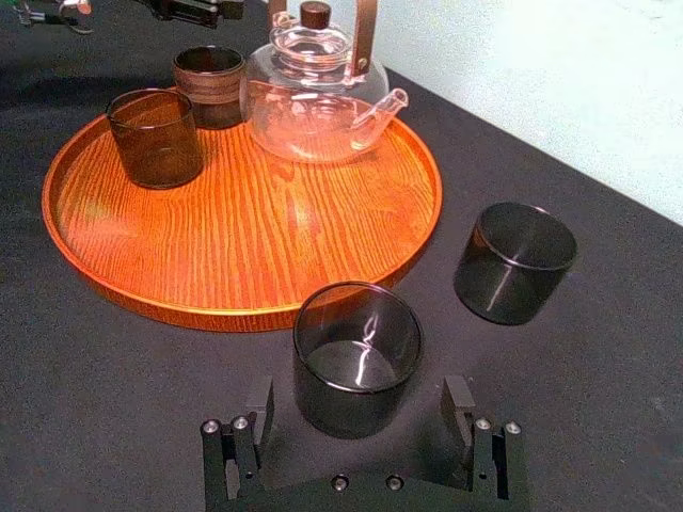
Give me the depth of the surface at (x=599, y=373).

The camera is 26.7 cm from the surface at (x=599, y=373).

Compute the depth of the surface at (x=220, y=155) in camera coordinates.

39.6 cm from the camera.

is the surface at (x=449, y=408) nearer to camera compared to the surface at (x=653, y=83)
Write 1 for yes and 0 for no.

1

